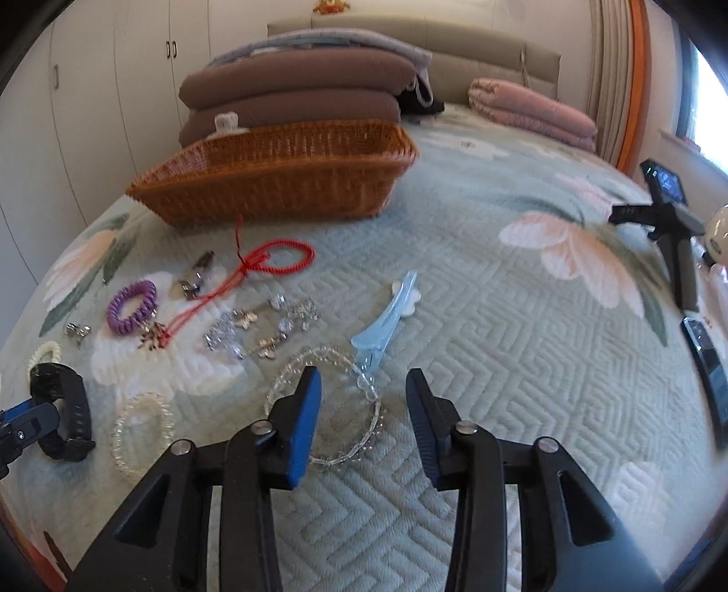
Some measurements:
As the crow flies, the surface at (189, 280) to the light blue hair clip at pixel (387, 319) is 15.1 centimeters.
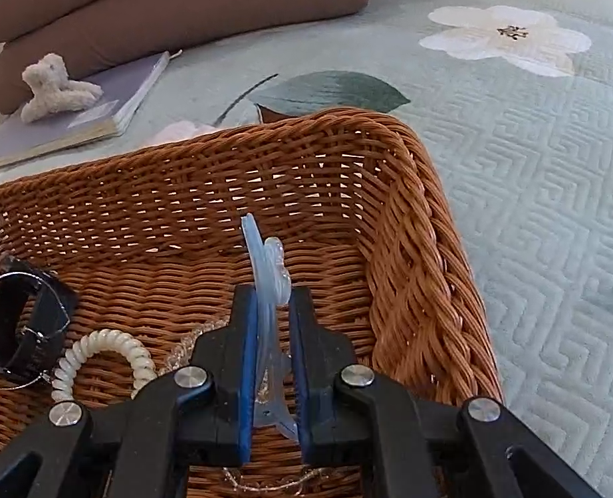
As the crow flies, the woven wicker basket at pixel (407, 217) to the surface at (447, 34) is 33.0 centimeters.
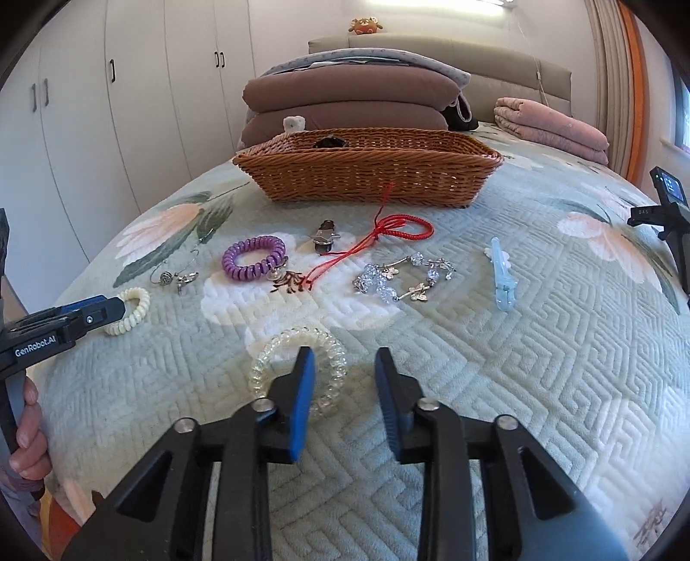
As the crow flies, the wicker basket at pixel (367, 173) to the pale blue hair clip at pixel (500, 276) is 15.4 centimeters.
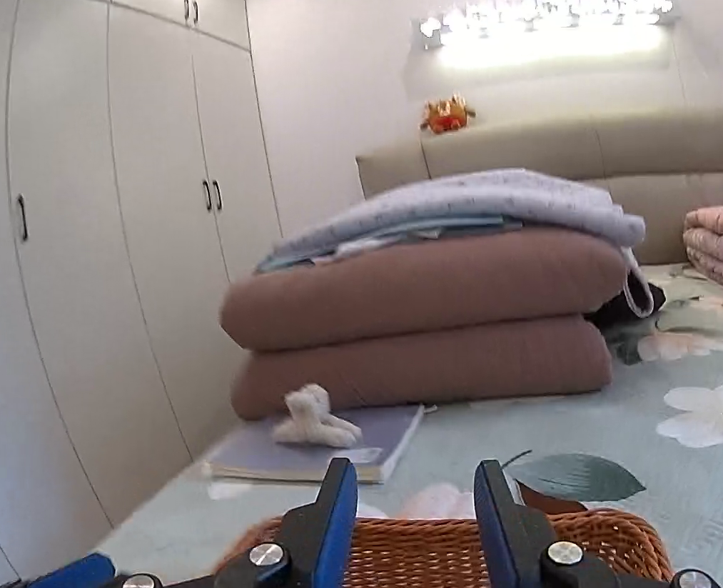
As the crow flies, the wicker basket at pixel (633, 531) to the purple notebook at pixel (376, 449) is 34.0 centimeters.
